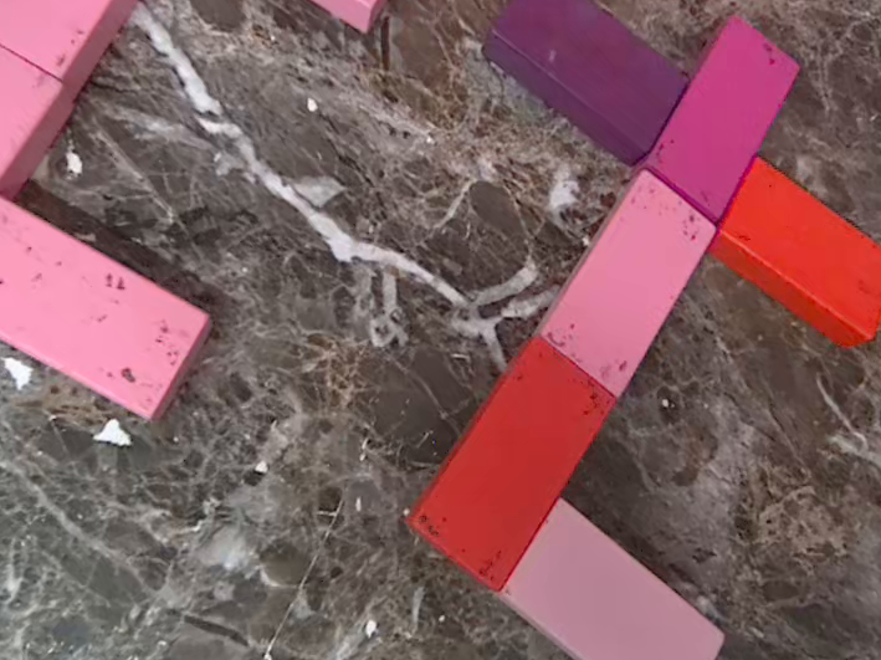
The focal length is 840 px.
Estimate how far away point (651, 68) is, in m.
0.262
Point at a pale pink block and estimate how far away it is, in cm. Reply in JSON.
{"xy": [600, 604], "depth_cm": 22.9}
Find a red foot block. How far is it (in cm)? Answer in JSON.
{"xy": [483, 506], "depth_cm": 22.7}
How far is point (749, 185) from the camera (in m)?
0.265
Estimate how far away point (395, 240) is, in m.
0.248
